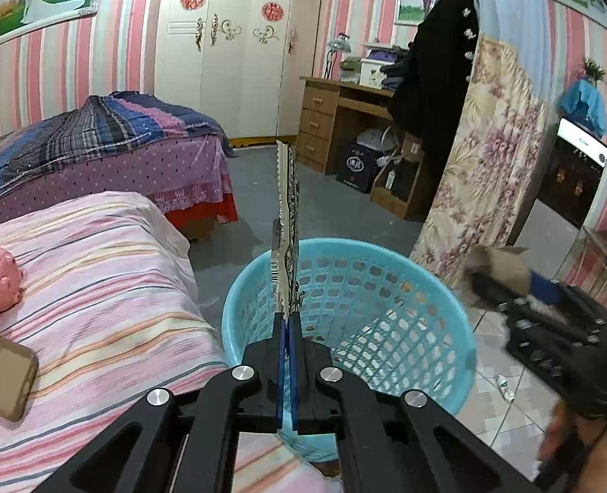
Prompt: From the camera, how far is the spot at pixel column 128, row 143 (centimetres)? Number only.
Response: 67.0

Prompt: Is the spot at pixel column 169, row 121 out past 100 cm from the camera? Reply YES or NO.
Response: NO

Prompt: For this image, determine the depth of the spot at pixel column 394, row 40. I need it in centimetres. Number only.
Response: 167.7

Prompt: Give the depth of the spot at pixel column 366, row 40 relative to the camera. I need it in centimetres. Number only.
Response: 186.6

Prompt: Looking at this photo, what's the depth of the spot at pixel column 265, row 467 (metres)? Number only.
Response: 0.127

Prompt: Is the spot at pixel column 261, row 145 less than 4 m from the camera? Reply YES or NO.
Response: YES

